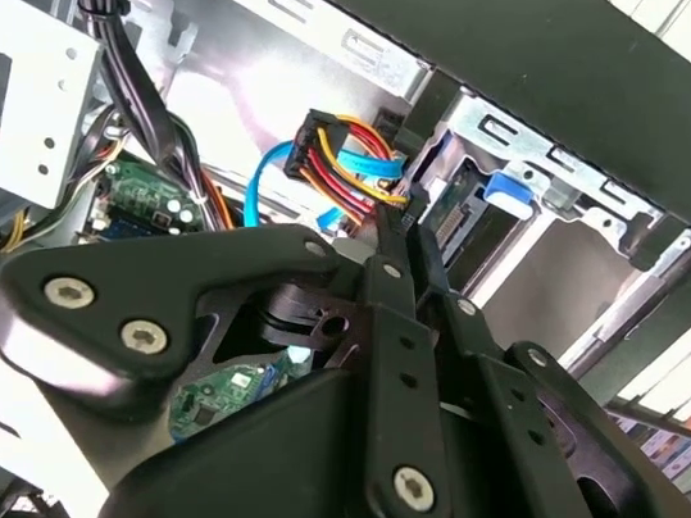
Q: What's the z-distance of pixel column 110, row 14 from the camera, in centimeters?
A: 17.1 centimeters
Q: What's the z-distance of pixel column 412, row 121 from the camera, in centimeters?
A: 15.2 centimeters
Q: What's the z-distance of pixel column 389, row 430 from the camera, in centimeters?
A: 7.0 centimeters
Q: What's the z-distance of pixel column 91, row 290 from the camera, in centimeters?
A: 7.4 centimeters
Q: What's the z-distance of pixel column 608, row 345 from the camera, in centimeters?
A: 18.7 centimeters
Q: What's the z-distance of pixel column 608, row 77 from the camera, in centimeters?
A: 14.0 centimeters
